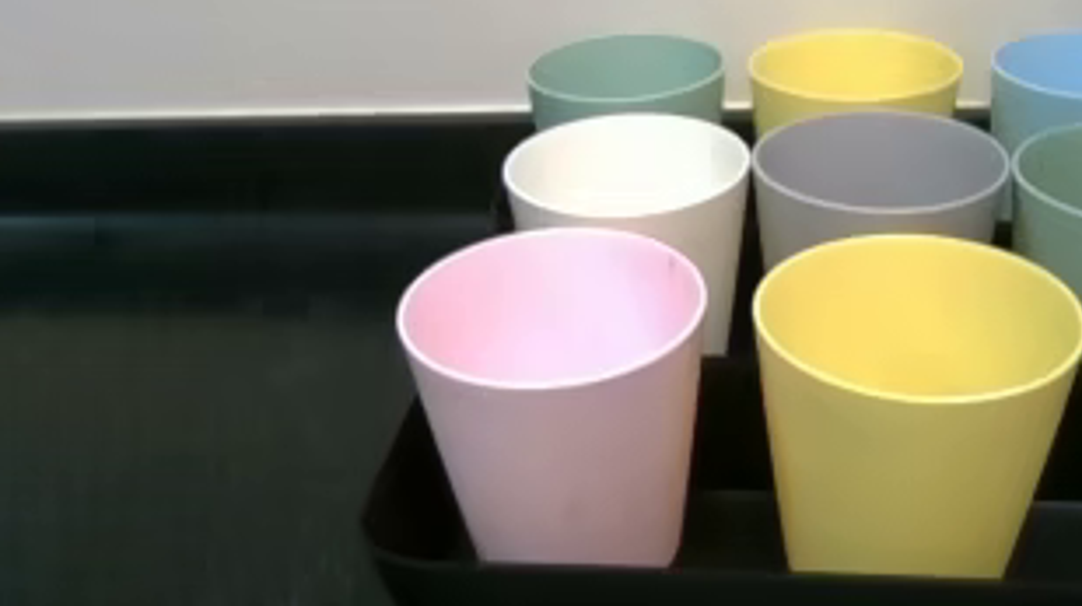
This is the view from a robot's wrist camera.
Hauling the yellow cup located at (919, 401) over to the pink cup located at (555, 394), which side of the yellow cup located at (919, 401) is the trailing side, right or left?
right
Does reaching the pink cup located at (555, 394) with the camera take a longer move than reaching the grey cup located at (884, 180)?
no
A person stands across from the camera looking straight at it. To that person, is the pink cup located at (555, 394) on the right or left side of the grey cup located at (884, 180)?
right
If you were moving the yellow cup located at (919, 401) instead, would you move it right or left, as the camera sees it, to put it dead centre?
left
Should the photographer's focus distance for the grey cup located at (884, 180) be set nearer or farther compared with that for the yellow cup located at (919, 401)?
farther
